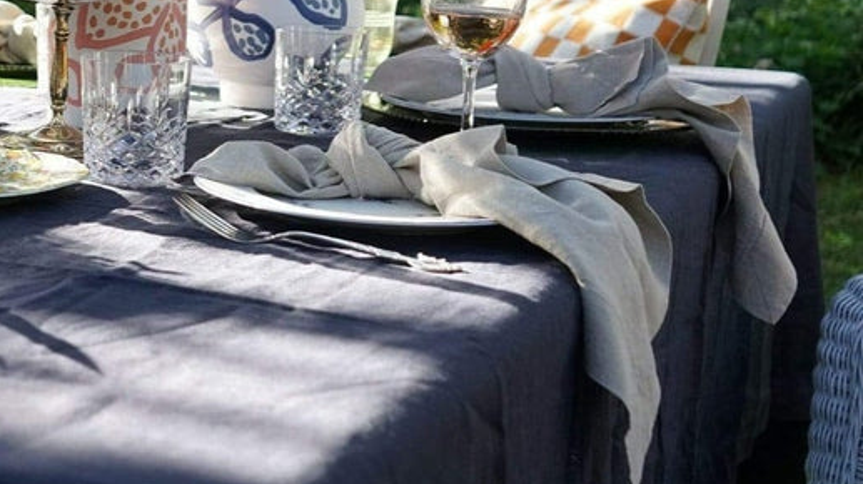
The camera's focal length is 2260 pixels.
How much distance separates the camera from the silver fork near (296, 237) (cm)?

Approximately 151.2 centimetres.

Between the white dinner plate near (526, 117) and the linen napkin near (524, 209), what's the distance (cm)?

Approximately 44.2 centimetres.

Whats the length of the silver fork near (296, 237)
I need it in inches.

Approximately 7.6 inches.

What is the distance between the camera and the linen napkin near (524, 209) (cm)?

Approximately 148.8 centimetres.

